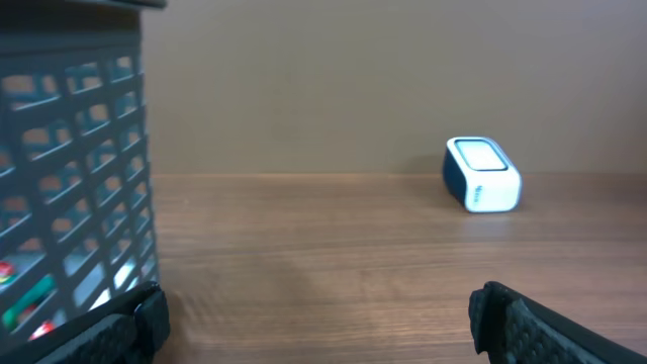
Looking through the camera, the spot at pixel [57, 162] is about 159 millimeters away.
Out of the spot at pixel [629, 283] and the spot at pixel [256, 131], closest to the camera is the spot at pixel [629, 283].
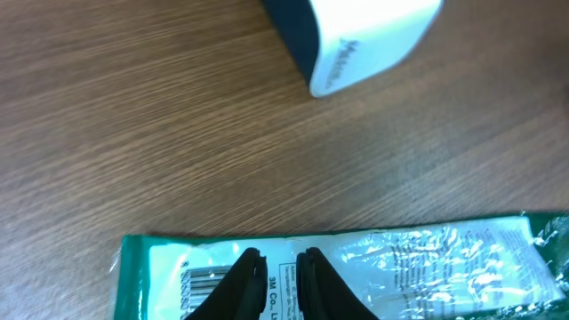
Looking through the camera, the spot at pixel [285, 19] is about 177 millimeters away.
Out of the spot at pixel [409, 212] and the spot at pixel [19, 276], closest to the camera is the spot at pixel [19, 276].
